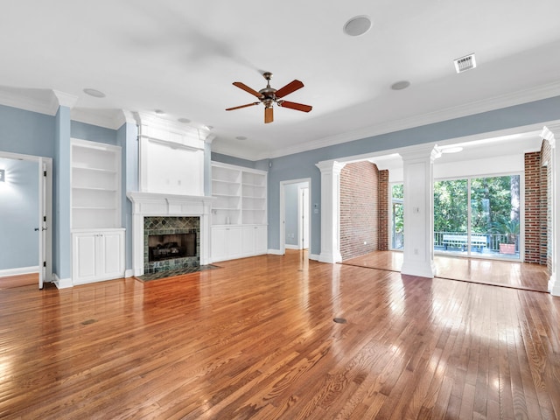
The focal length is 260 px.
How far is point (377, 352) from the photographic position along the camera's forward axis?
2225 millimetres

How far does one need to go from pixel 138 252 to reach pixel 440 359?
4.94 m

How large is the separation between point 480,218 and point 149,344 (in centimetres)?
816

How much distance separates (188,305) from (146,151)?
3.26 meters

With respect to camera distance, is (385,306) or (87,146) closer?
(385,306)

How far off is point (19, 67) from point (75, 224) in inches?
105

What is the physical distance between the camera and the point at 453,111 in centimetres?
459

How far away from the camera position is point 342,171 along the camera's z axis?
678cm

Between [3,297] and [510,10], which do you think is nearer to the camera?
[510,10]

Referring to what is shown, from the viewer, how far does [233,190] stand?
24.3 ft

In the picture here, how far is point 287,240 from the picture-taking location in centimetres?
924

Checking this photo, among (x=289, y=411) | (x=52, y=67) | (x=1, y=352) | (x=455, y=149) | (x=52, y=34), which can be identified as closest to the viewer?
(x=289, y=411)

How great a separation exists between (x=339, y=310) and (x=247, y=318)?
3.70ft

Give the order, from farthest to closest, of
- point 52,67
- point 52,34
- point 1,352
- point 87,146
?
point 87,146
point 52,67
point 52,34
point 1,352

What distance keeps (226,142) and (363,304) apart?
5.28 m

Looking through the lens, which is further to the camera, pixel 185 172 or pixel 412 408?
pixel 185 172

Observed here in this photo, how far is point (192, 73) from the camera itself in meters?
3.48

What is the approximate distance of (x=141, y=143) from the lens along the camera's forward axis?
5016mm

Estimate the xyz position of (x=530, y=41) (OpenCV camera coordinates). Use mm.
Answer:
(2730, -1834, 2834)

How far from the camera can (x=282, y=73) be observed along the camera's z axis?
3502mm

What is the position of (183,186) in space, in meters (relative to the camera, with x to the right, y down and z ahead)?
(-2.10, -0.50, 5.65)

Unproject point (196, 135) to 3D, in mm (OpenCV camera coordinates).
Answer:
(-1859, -1664, 5789)

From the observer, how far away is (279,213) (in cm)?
758
